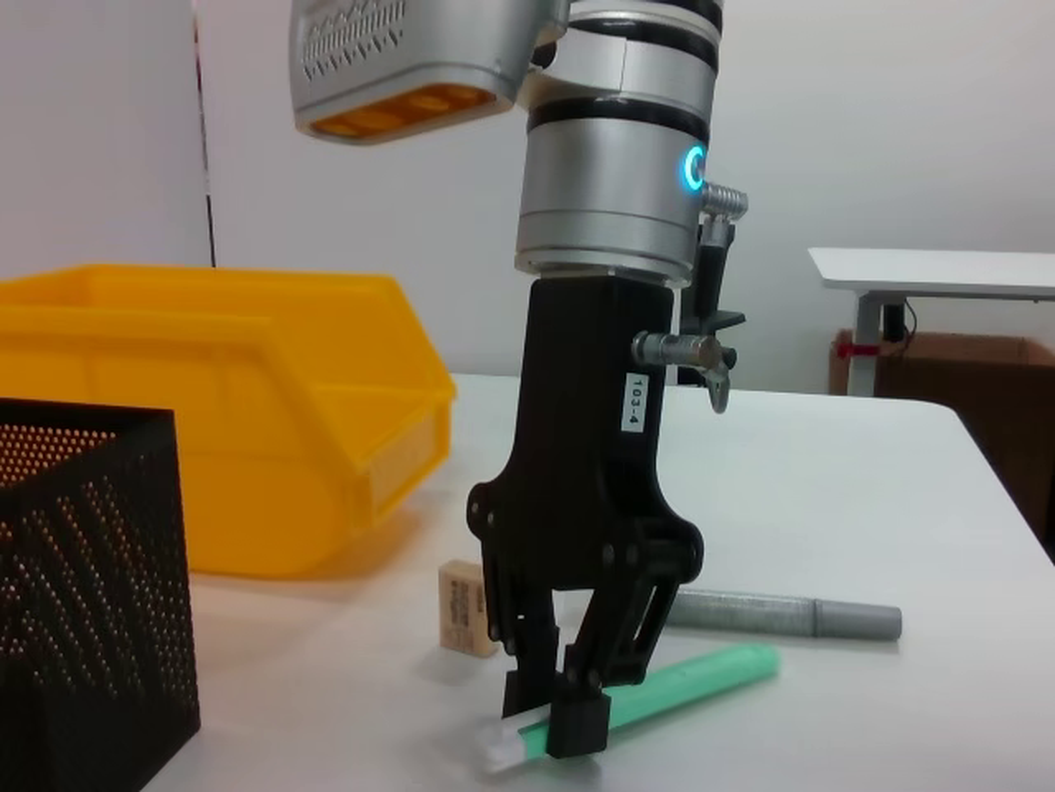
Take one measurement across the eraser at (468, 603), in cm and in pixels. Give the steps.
Actual size: about 3.6 cm
Edges: (468, 561), (468, 654)
Size in the image = 654 - 561 = 93 px
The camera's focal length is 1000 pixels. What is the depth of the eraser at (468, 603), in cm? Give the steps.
Distance = focal length * actual size / size in the image = 1000 * 3.6 / 93 = 38.7 cm
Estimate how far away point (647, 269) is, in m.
0.285
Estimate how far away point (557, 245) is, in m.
0.288
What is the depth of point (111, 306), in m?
0.559
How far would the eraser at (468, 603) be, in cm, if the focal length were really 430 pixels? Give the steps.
Distance = focal length * actual size / size in the image = 430 * 3.6 / 93 = 16.6 cm
